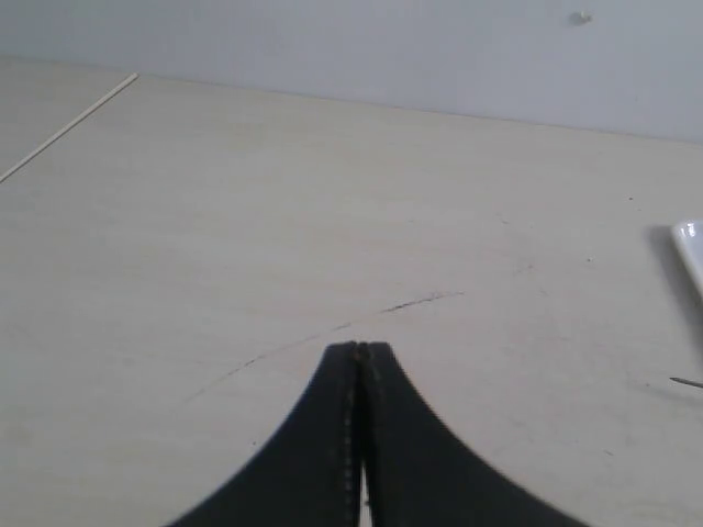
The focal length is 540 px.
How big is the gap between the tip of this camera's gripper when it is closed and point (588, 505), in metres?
0.217

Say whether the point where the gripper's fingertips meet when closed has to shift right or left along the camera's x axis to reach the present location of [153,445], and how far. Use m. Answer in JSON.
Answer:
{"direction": "left", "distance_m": 0.103}

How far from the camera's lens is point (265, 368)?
1.068ft

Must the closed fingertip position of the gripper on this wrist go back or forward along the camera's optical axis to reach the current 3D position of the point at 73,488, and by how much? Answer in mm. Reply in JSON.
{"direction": "forward", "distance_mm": 140}

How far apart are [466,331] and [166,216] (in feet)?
0.831

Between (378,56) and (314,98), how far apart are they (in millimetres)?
93

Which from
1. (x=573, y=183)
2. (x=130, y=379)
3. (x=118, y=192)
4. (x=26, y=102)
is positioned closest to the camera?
(x=130, y=379)

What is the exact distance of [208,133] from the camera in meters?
0.569

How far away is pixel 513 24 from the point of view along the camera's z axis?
1.951 feet

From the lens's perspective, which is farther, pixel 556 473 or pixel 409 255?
pixel 409 255

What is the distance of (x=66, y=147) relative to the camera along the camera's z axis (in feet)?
1.704

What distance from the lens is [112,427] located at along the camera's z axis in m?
0.287

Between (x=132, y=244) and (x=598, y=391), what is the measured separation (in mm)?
336

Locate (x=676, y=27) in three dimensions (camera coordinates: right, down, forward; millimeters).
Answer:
(345, -223, 577)

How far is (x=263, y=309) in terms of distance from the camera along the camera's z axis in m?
0.365

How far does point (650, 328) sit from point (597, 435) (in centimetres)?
11.2

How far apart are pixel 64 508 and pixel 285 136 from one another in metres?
0.405

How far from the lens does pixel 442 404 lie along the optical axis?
1.030 ft

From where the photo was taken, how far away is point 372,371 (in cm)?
10.0

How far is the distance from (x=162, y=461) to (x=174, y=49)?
0.523m

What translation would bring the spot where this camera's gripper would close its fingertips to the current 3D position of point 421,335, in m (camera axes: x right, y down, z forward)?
(0.045, 0.032, 0.237)

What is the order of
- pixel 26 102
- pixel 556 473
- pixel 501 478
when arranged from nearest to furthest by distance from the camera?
pixel 501 478 → pixel 556 473 → pixel 26 102

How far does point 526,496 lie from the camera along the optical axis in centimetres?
6.3

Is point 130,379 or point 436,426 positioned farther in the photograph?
point 130,379

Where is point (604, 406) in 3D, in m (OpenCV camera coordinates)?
(0.150, 0.099, 0.322)

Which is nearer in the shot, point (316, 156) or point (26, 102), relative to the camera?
point (316, 156)

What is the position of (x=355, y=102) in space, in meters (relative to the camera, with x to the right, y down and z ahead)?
(0.007, -0.169, 0.669)
